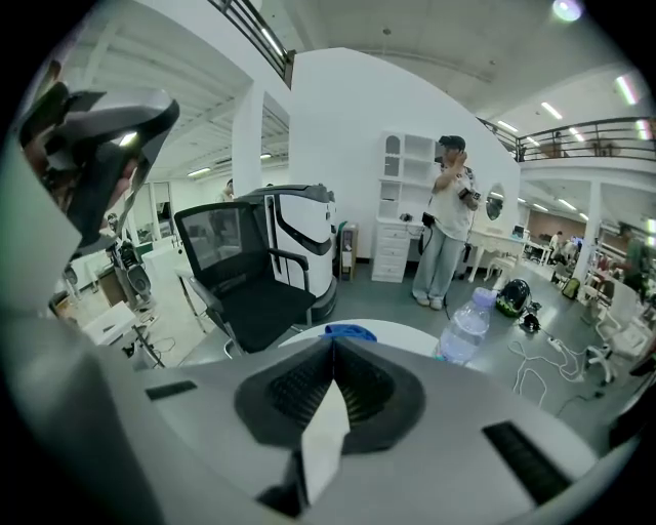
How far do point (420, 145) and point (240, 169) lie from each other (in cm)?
216.0

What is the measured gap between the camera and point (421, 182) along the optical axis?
68.74 inches

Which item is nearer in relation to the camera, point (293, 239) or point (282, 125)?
point (293, 239)

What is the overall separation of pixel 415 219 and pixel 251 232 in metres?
1.909

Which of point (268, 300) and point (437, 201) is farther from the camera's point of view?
point (437, 201)

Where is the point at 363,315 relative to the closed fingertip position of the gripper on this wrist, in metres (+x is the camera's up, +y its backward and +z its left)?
(-0.443, -1.232, -0.265)

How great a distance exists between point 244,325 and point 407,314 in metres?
1.334

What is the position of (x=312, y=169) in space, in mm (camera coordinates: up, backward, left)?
(1308, -2023, 326)

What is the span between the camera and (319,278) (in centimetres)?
114.9

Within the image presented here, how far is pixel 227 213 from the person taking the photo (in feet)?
2.618

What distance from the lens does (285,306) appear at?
78.9 cm

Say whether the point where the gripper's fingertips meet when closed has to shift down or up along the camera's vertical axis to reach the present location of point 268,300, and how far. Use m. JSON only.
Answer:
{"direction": "down", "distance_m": 0.175}

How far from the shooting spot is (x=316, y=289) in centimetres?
114.3

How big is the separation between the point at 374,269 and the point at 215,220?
1640 mm

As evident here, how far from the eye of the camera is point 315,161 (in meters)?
1.973

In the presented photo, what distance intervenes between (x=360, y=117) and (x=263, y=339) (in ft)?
8.568

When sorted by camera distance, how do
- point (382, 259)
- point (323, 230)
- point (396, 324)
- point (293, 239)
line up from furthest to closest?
point (382, 259) > point (323, 230) > point (293, 239) > point (396, 324)

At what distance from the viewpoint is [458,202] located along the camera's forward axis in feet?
3.344

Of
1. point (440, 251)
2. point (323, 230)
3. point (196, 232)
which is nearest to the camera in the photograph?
point (196, 232)

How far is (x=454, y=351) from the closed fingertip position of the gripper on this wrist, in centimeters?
24.0

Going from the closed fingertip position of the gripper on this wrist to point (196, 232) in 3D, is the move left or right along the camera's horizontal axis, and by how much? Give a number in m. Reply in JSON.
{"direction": "left", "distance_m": 0.711}

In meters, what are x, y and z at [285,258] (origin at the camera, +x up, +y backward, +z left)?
(0.011, -1.032, 0.339)

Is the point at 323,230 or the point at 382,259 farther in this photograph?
the point at 382,259

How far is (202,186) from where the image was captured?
424.0 cm

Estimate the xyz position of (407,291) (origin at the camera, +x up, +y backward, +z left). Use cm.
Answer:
(-36.3, -167.8, -84.3)

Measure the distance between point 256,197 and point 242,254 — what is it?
404 mm

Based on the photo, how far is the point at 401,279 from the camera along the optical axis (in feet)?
6.004
